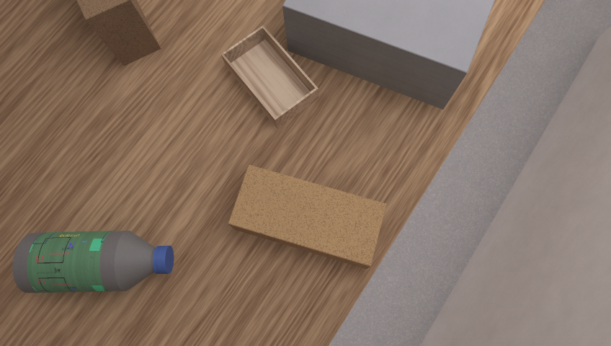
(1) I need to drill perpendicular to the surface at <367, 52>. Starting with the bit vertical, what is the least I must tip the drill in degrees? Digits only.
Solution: 90
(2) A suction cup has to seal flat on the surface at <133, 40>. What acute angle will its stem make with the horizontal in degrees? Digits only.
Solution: 0
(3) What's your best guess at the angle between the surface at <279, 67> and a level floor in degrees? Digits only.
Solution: 0
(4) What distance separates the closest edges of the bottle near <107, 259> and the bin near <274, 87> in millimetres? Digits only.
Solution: 185
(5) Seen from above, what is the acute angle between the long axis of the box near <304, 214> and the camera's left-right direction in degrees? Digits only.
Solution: 17
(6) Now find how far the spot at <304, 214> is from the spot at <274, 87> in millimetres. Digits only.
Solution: 180
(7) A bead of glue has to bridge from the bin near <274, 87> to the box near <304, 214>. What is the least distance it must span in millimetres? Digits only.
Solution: 64
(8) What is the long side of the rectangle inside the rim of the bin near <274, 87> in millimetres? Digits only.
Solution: 107
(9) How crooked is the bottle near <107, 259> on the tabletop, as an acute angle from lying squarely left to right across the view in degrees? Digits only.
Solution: 1
